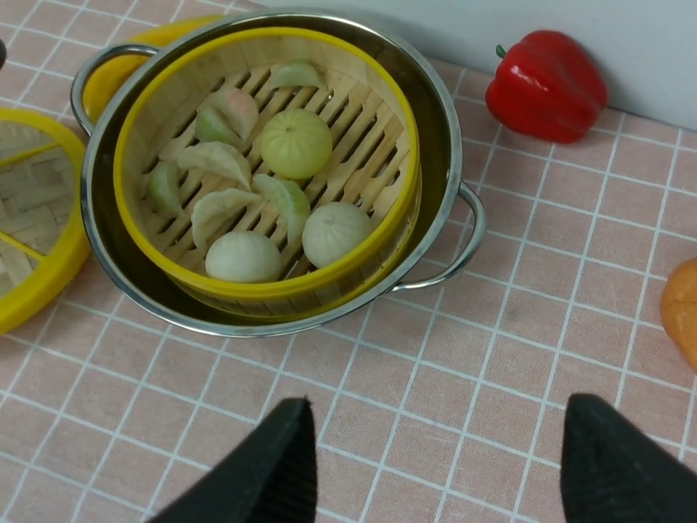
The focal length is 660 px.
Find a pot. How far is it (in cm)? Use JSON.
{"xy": [133, 273], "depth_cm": 46.2}
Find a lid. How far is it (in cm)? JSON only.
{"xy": [11, 240], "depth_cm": 50.3}
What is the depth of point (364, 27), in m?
0.513
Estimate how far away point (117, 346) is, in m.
0.516
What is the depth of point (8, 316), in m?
0.485
